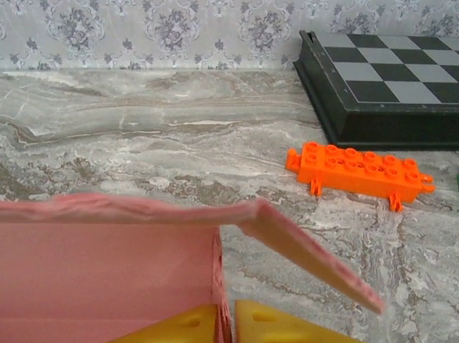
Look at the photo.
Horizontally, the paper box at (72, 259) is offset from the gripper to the left.
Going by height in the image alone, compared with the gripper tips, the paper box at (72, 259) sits higher.
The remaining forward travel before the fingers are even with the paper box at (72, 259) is 0.027 meters.
